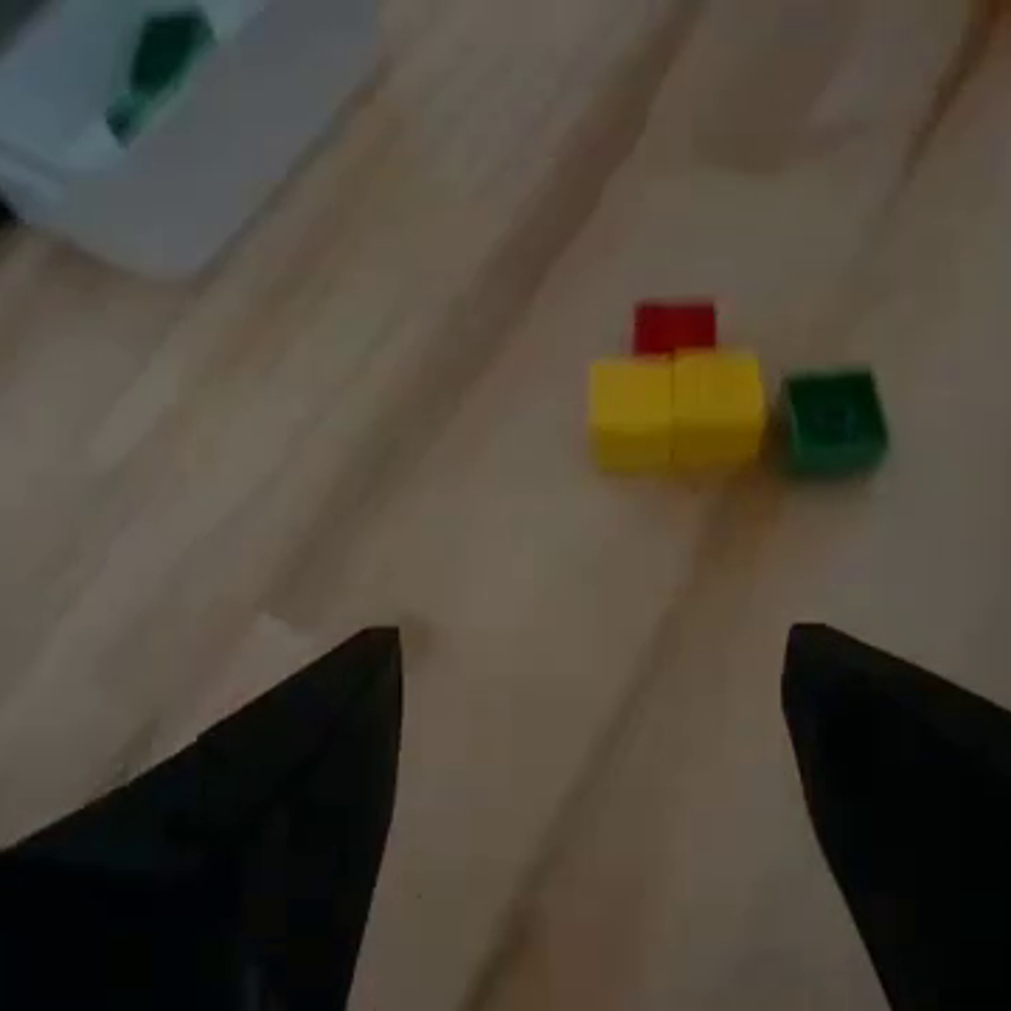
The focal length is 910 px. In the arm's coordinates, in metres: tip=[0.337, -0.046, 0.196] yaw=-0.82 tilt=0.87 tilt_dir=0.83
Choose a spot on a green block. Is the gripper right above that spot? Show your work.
Green block: pixel (838, 439)
Going straight down, the gripper lands at: (611, 889)
Offset right in the picture ≈ 0.086 m
Offset up in the picture ≈ 0.144 m
Picture right, in the arm's axes = (cos(yaw), sin(yaw)) = (cos(-0.82), sin(-0.82)) = (0.682, -0.731)
Picture up, in the arm's axes = (-sin(yaw), cos(yaw)) = (0.731, 0.682)
Move = offset right × picture right + offset up × picture up = 0.086 × (0.682, -0.731) + 0.144 × (0.731, 0.682) = (0.164, 0.035) m
Goal = tip + move = (0.337, -0.046) + (0.164, 0.035) = (0.501, -0.011) m
Distance to move = √(0.164² + 0.035²) = 0.168 m
Lined up (within 0.02 m)? 0.168 ≥ 0.02, so no
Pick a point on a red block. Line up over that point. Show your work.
Red block: pixel (675, 324)
Going straight down, the gripper lands at: (611, 889)
Offset right in the picture ≈ 0.033 m
Offset up in the picture ≈ 0.199 m
Picture right, in the arm's axes = (cos(yaw), sin(yaw)) = (cos(-0.82), sin(-0.82)) = (0.682, -0.731)
Picture up, in the arm's axes = (-sin(yaw), cos(yaw)) = (0.731, 0.682)
Move = offset right × picture right + offset up × picture up = 0.033 × (0.682, -0.731) + 0.199 × (0.731, 0.682) = (0.168, 0.112) m
Goal = tip + move = (0.337, -0.046) + (0.168, 0.112) = (0.505, 0.066) m
Distance to move = √(0.168² + 0.112²) = 0.202 m
Lined up before moving (within 0.02 m)? 0.202 ≥ 0.02, so no
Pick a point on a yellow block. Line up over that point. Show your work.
Yellow block: pixel (633, 380)
Going straight down, the gripper lands at: (611, 889)
Offset right in the picture ≈ 0.015 m
Offset up in the picture ≈ 0.168 m
Picture right, in the arm's axes = (cos(yaw), sin(yaw)) = (cos(-0.82), sin(-0.82)) = (0.682, -0.731)
Picture up, in the arm's axes = (-sin(yaw), cos(yaw)) = (0.731, 0.682)
Move = offset right × picture right + offset up × picture up = 0.015 × (0.682, -0.731) + 0.168 × (0.731, 0.682) = (0.133, 0.104) m
Goal = tip + move = (0.337, -0.046) + (0.133, 0.104) = (0.470, 0.058) m
Distance to move = √(0.133² + 0.104²) = 0.169 m
Lined up before moving (within 0.02 m)? 0.169 ≥ 0.02, so no
